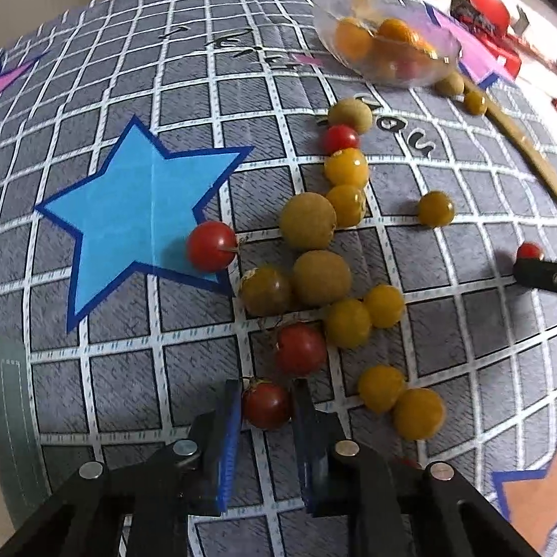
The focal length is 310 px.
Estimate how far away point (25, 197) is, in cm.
14.5
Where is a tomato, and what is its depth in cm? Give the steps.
Pixel: (266, 404)
Endpoints: (266, 379), (266, 430)
Size in pixels = 430 - 379 = 51 px
True size ≈ 2.0 cm
Distance = focal length · true size / size in pixels = 310 · 2.0 / 51 = 12.2 cm
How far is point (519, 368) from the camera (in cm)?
13.9
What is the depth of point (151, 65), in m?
0.173
